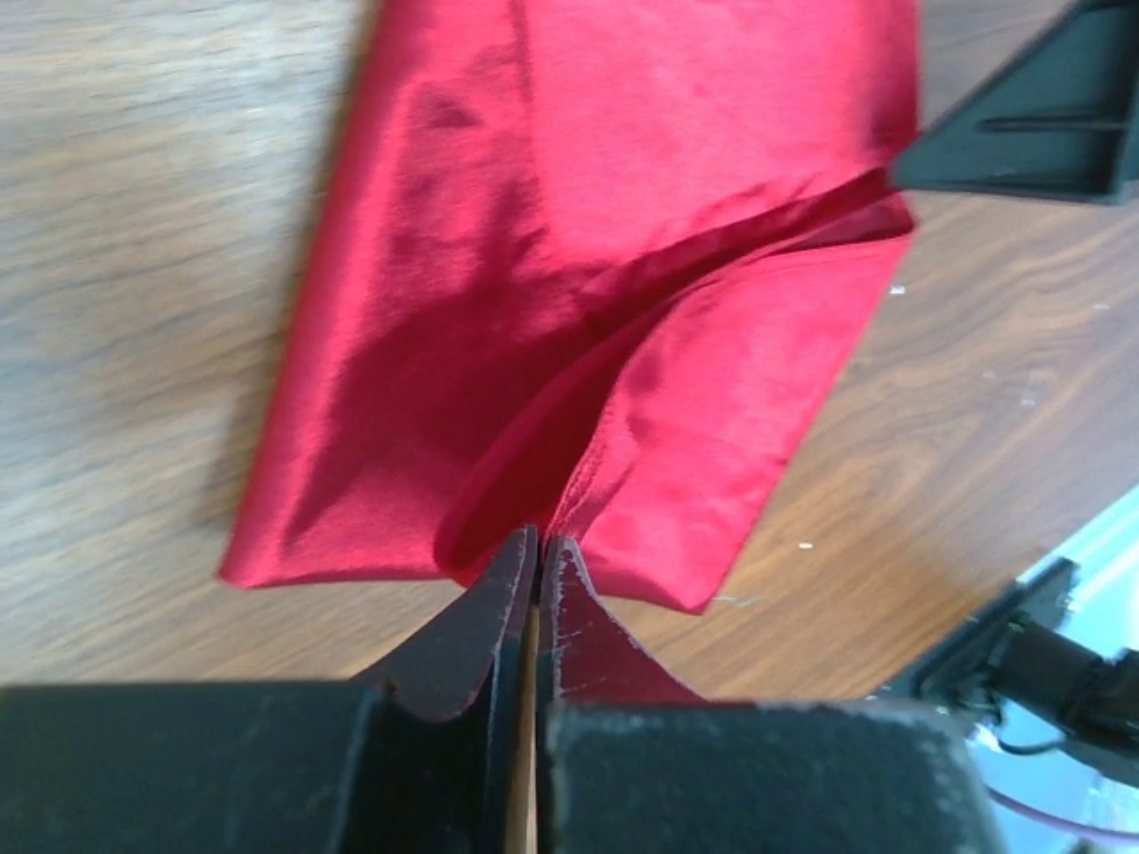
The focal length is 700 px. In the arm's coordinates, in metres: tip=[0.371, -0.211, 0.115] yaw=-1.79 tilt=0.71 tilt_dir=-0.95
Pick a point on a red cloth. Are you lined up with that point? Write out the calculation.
Red cloth: at (614, 230)
Where the gripper would land if lowered vertically: (410, 427)
Error right in the picture ~ 0.081 m
Error up in the picture ~ 0.059 m
Picture right, in the arm's axes = (cos(yaw), sin(yaw)) = (cos(-1.79), sin(-1.79)) = (-0.217, -0.976)
Picture up, in the arm's axes = (-sin(yaw), cos(yaw)) = (0.976, -0.217)
Move = error right * picture right + error up * picture up = 0.081 * (-0.217, -0.976) + 0.059 * (0.976, -0.217) = (0.040, -0.092) m
Goal = tip + move = (0.371, -0.211) + (0.040, -0.092) = (0.411, -0.303) m
Distance to move = sqrt(0.040**2 + (-0.092)**2) = 0.100 m
Lined up (within 0.02 m)? 0.100 >= 0.02, so no
